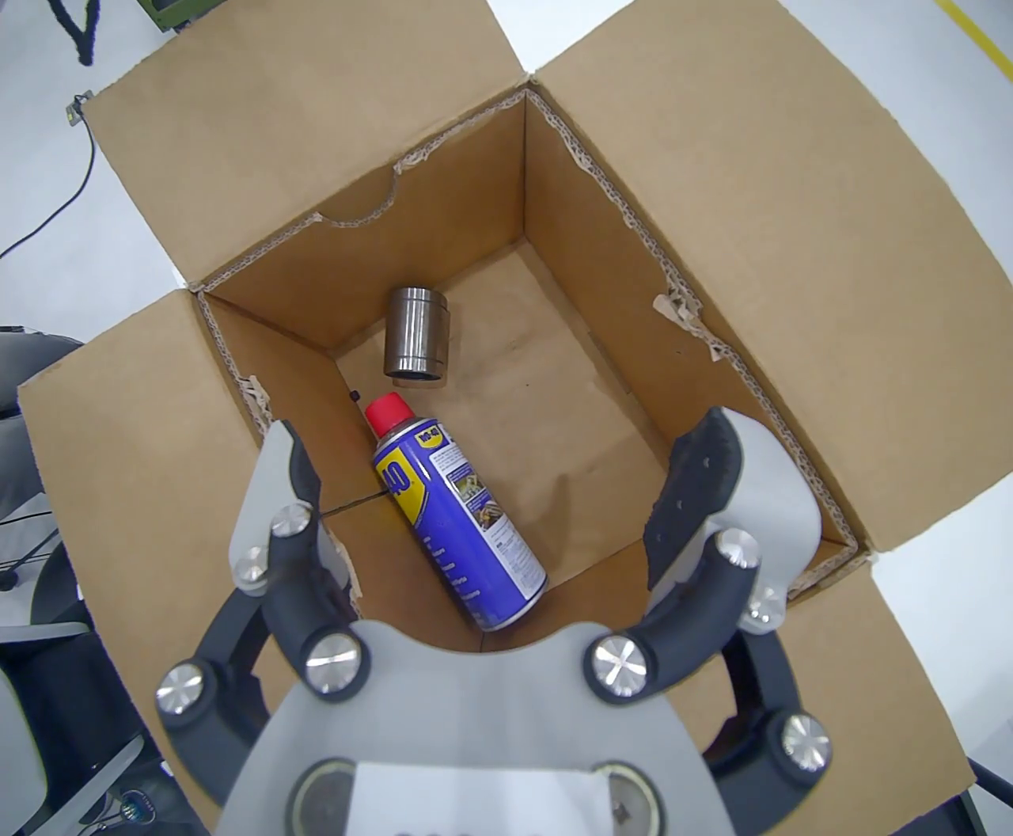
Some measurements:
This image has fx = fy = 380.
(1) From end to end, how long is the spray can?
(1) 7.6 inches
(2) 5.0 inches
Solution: (1) 7.6 inches
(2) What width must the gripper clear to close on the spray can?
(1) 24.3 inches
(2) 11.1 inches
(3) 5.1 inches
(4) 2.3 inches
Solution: (4) 2.3 inches
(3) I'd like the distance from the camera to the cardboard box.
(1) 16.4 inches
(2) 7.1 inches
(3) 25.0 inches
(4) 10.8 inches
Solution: (2) 7.1 inches
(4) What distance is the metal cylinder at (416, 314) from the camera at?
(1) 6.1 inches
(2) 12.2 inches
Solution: (2) 12.2 inches
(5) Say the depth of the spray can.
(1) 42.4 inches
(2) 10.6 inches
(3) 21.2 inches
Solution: (2) 10.6 inches
